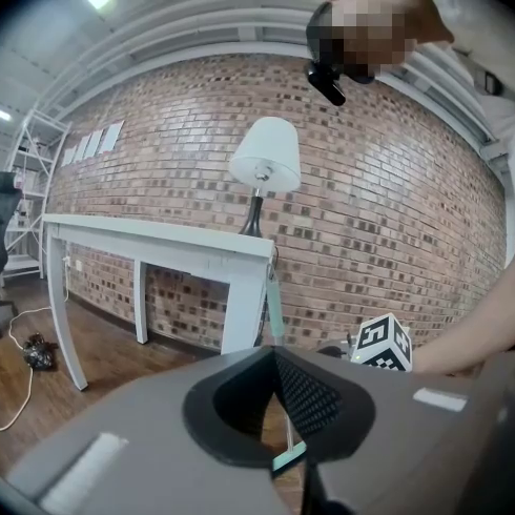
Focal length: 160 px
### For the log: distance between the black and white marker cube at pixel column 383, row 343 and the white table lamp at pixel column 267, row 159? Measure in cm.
41.0 centimetres

